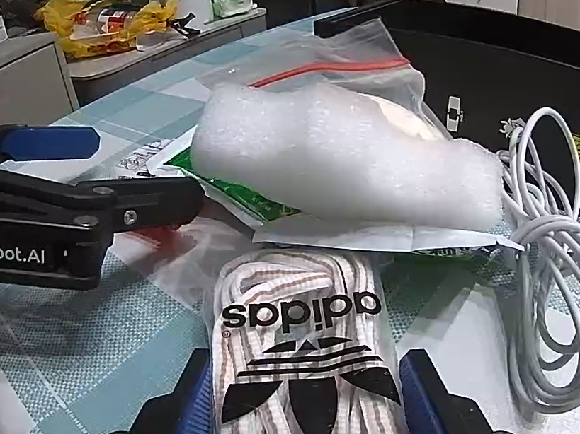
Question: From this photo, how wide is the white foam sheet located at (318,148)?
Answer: About 3.7 cm

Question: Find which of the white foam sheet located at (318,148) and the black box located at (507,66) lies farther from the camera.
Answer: The black box

